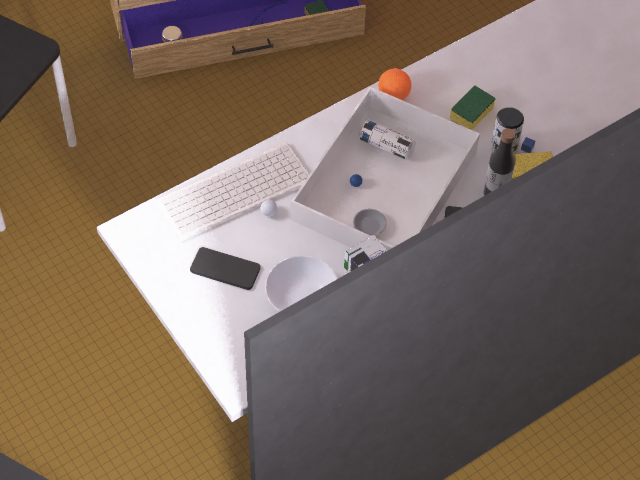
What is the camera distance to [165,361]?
162.88 inches

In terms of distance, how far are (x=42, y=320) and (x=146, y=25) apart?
3.860 feet

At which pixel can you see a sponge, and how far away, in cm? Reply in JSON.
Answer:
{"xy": [472, 107], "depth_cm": 353.2}

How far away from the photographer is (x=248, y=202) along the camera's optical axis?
11.098 feet

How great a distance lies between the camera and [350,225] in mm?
3369

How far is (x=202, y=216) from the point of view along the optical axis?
132.18 inches

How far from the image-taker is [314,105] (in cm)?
468.3

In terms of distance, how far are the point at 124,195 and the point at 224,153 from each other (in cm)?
35.1

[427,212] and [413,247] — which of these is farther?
[427,212]

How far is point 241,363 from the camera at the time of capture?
3159 millimetres

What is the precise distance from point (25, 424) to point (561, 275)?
5.295 feet

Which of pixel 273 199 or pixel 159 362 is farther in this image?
pixel 159 362

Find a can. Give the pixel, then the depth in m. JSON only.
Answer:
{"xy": [510, 122], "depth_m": 3.400}

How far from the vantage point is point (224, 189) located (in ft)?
11.163

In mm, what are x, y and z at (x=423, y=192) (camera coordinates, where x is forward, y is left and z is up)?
(3427, -249, 114)

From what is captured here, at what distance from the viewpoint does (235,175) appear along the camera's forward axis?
3429mm

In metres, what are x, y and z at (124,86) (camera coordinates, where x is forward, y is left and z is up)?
(4.711, 0.647, 0.508)

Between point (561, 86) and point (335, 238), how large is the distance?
29.62 inches
